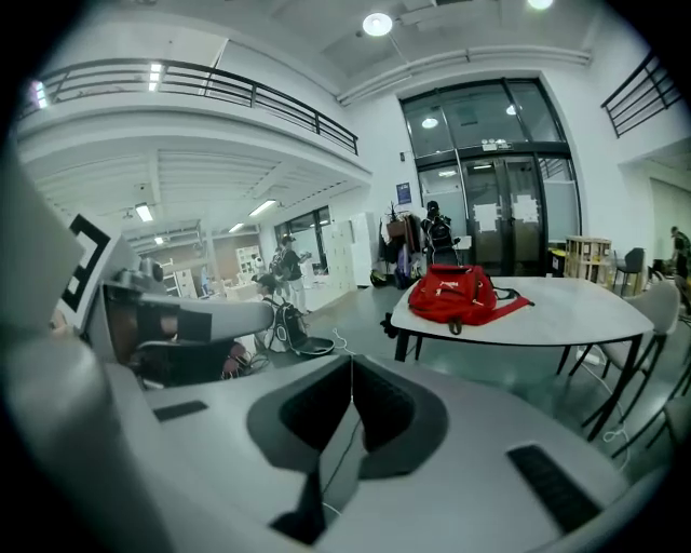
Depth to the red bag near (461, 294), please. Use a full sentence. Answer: Relative to the camera, the red bag near (461, 294) sits at a depth of 0.59 metres.
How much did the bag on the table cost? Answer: Can't tell from the photo
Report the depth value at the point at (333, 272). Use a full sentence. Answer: The point at (333, 272) lies at roughly 4.21 metres from the camera.
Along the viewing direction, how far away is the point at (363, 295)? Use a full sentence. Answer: Measured from the camera, the point at (363, 295) is 3.26 metres away.
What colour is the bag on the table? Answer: Red
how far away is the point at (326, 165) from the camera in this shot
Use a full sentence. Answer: The point at (326, 165) has a depth from the camera of 2.40 metres.
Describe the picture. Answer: A fisheye view from a gripper shows a large indoor room with a red bag on a pale table, tall glass doors, a railed upper level and a few people in the background.
